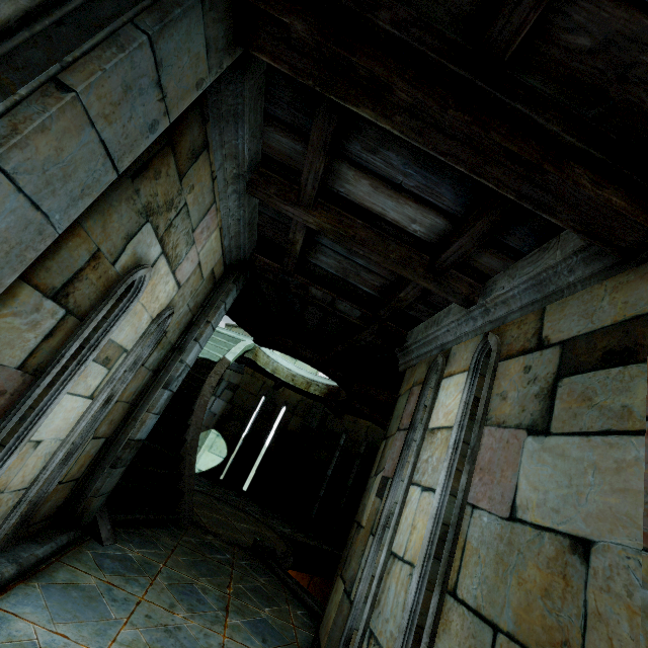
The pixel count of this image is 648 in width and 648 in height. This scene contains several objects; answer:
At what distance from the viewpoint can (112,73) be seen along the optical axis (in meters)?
1.41

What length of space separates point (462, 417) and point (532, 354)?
88cm

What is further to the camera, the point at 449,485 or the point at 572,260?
the point at 449,485

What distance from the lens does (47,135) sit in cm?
128

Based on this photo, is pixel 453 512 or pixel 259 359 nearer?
pixel 453 512

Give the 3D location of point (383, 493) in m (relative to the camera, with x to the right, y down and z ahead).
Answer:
(0.72, 2.06, 3.94)

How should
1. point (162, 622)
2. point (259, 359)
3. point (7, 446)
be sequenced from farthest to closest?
1. point (259, 359)
2. point (162, 622)
3. point (7, 446)

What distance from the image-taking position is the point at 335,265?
470 cm

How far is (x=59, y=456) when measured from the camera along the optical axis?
287 centimetres

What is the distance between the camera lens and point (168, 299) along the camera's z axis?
353cm

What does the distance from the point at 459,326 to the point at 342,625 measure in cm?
350

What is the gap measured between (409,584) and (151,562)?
3.33 meters

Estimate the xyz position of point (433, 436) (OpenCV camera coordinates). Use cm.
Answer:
(119, 122, 350)

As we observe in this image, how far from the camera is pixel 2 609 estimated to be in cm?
243

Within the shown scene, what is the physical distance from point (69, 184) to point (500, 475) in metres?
3.16

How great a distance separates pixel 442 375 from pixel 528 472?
5.98ft

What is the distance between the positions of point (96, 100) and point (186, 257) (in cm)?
212

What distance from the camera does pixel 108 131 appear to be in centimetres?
153

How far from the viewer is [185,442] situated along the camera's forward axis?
22.5 ft

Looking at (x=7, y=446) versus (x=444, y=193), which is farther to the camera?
(x=444, y=193)

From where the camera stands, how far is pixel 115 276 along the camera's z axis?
8.09ft

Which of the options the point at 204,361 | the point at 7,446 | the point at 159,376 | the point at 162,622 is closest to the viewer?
the point at 7,446

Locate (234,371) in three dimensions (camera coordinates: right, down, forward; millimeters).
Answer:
(-3664, 1925, 13250)
